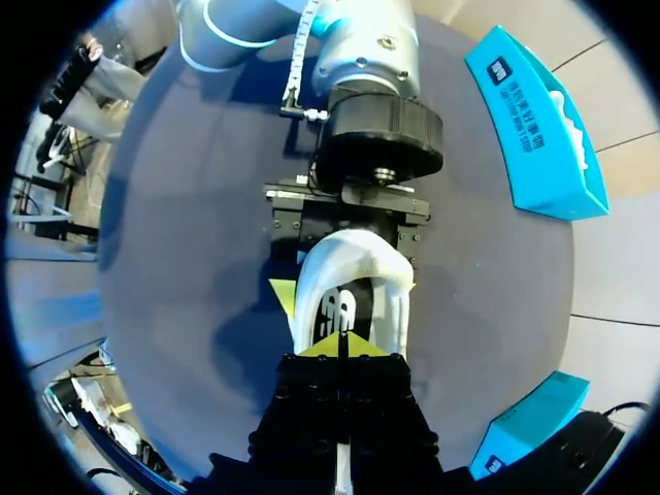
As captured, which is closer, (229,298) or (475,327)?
(229,298)

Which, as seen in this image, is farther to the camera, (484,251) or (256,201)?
(484,251)

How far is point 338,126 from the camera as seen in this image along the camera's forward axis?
9.0 cm

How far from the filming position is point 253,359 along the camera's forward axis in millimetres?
195

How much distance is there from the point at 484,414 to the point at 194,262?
50.2 centimetres

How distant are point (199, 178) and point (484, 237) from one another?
1.182 ft

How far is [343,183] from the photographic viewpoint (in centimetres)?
14.5

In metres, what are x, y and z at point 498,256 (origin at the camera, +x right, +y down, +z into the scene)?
(0.221, 0.004, 0.255)

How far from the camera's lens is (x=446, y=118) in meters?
0.251

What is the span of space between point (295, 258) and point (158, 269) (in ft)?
0.581

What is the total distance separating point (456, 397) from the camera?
0.778 feet

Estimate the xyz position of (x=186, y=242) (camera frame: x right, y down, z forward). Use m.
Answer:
(-0.169, -0.012, 0.187)

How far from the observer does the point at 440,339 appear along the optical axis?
0.233 metres

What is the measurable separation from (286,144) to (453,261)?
0.235 metres

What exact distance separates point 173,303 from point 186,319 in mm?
23

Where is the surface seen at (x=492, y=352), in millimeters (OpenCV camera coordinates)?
(226, 151, 250)

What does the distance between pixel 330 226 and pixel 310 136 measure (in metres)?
0.106

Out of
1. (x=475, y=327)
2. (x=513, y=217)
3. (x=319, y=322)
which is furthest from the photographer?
(x=513, y=217)

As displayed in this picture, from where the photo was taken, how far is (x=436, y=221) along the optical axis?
237 millimetres

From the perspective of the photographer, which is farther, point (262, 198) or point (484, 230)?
point (484, 230)

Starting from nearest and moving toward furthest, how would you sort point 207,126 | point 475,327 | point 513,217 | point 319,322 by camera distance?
point 319,322, point 207,126, point 475,327, point 513,217

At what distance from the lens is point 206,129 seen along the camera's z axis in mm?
193

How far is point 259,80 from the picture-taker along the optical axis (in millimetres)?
205
